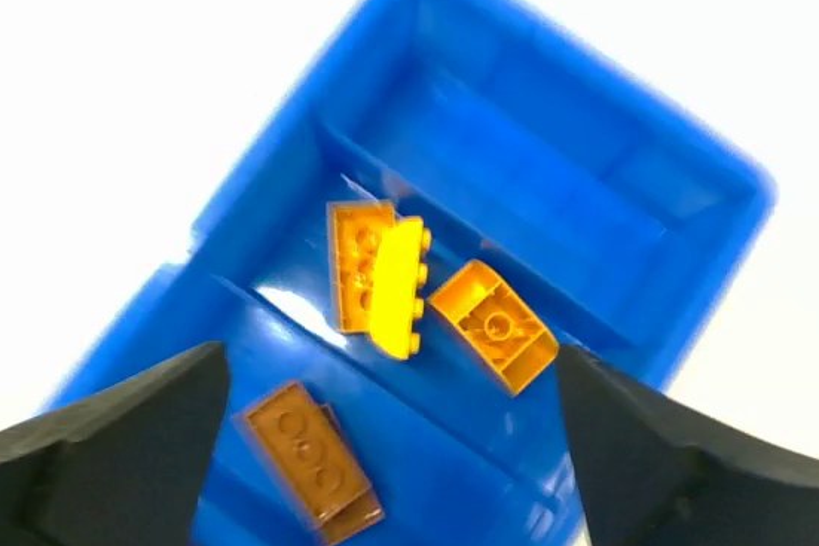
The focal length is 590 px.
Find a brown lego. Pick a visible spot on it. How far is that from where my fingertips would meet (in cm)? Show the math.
Where the fingertips would meet: pixel (389, 358), depth ≈ 14.9 cm
Brown lego: pixel (289, 424), depth ≈ 27.9 cm
Forward = object depth - fingertip depth = 27.9 - 14.9 = 13.0 cm
Right of the fingertips ≈ -5.3 cm
Down from the fingertips ≈ 4.9 cm
Distance = sqrt(forward^2 + right^2 + down^2) = sqrt(13.0^2 + (-5.3)^2 + 4.9^2) = 14.9 cm
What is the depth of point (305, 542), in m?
0.282
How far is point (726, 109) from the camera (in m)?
0.344
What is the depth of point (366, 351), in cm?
30.6
